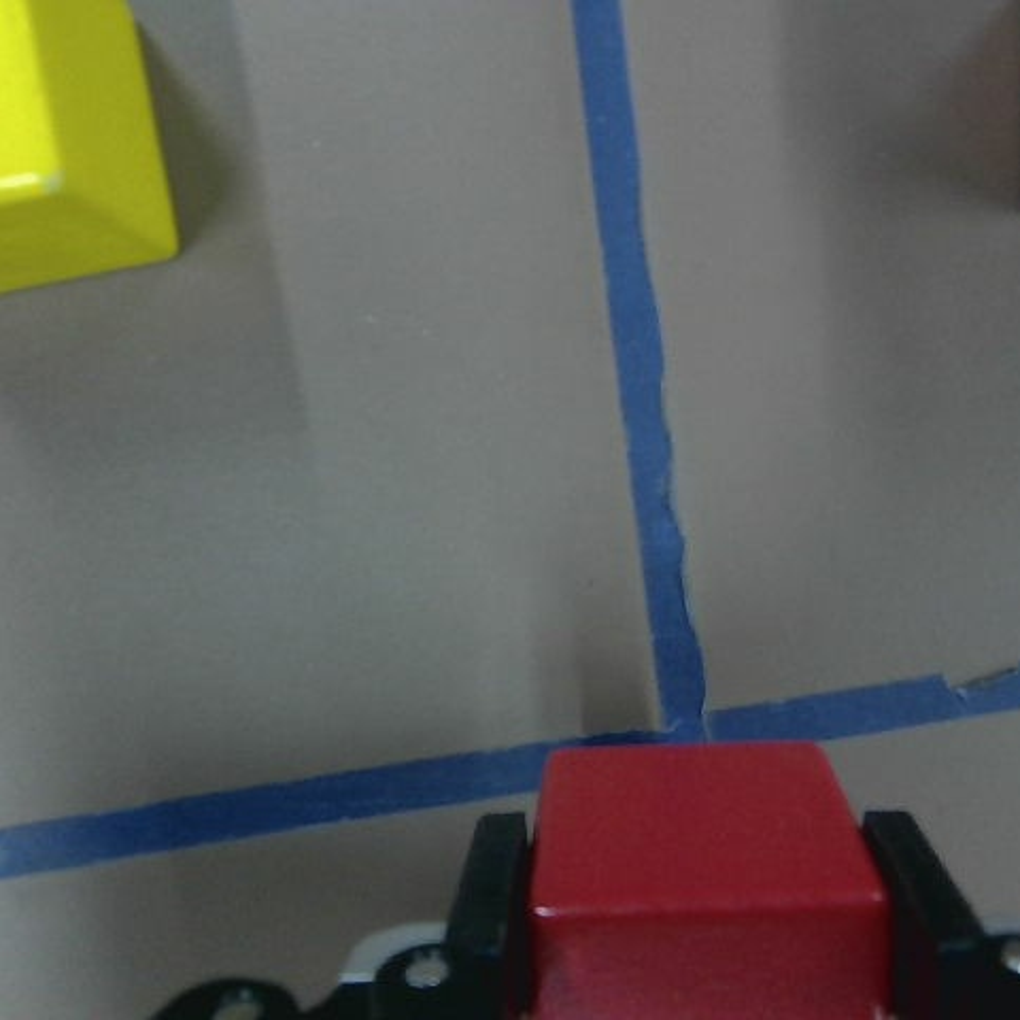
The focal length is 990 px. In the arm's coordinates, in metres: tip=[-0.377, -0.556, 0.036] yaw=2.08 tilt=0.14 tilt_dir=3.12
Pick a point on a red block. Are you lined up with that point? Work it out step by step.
Red block: at (700, 870)
Going straight down, the gripper lands at: (692, 867)
Gap right in the image: about -0.001 m
Gap up in the image: about 0.008 m
Image right, in the arm's axes = (cos(yaw), sin(yaw)) = (cos(2.08), sin(2.08)) = (-0.487, 0.873)
Image up, in the arm's axes = (-sin(yaw), cos(yaw)) = (-0.873, -0.487)
Move = gap right * image right + gap up * image up = -0.001 * (-0.487, 0.873) + 0.008 * (-0.873, -0.487) = (-0.006, -0.005) m
New position = tip + move = (-0.377, -0.556) + (-0.006, -0.005) = (-0.383, -0.561) m
Length of the move = sqrt((-0.006)^2 + (-0.005)^2) = 0.008 m
Lined up (within 0.02 m)? 0.008 < 0.02, so yes
